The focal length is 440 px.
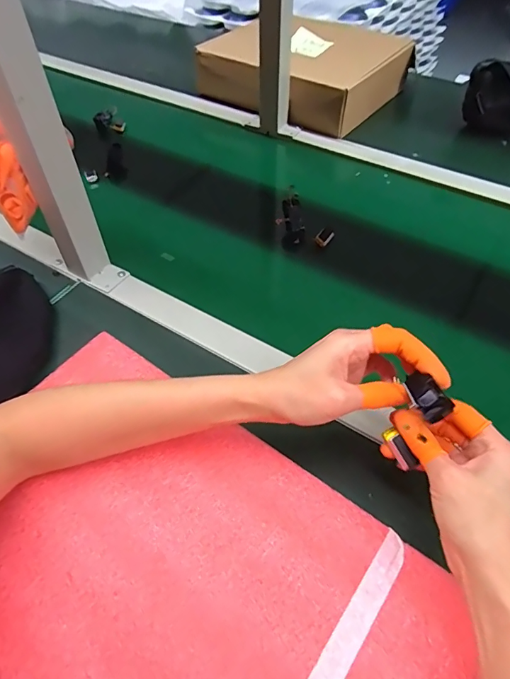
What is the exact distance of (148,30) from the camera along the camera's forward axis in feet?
3.841

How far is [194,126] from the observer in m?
0.817

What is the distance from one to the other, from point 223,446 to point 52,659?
0.612ft

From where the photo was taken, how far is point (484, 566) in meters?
0.252

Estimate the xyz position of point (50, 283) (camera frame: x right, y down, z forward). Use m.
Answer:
(-0.249, -0.069, 0.533)

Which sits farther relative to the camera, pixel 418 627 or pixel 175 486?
pixel 175 486

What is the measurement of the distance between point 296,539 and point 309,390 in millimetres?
123

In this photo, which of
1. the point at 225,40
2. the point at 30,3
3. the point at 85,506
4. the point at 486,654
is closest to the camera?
the point at 486,654

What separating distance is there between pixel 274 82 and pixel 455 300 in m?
0.459

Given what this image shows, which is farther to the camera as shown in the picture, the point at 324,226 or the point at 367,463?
the point at 324,226

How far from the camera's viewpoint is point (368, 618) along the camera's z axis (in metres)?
0.307

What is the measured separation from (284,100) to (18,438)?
67.2cm

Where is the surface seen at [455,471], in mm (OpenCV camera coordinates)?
(129, 85, 282)

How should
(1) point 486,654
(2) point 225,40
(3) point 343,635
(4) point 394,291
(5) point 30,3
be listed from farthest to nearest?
(5) point 30,3, (2) point 225,40, (4) point 394,291, (3) point 343,635, (1) point 486,654

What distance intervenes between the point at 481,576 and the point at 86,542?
27.6 cm

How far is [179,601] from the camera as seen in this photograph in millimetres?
314

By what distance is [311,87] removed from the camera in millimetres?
727

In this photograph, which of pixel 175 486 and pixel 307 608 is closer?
pixel 307 608

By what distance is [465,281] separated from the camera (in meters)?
0.545

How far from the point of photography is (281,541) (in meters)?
0.336

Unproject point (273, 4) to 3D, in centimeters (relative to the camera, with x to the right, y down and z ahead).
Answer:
(2.6, -48.1, 62.8)

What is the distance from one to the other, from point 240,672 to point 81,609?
119 mm

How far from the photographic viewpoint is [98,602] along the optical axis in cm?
31.5
